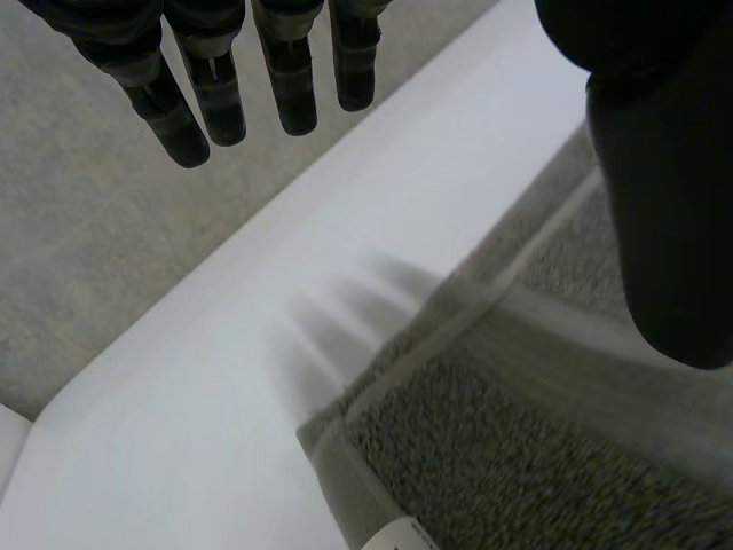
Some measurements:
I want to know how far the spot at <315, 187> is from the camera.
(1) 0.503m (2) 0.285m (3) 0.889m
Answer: (1) 0.503m
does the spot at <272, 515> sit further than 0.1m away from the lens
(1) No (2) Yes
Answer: (2) Yes
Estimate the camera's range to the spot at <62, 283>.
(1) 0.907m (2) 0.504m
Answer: (2) 0.504m
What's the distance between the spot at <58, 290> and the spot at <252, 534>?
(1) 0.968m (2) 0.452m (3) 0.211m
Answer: (2) 0.452m
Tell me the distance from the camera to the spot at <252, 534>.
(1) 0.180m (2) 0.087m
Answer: (1) 0.180m
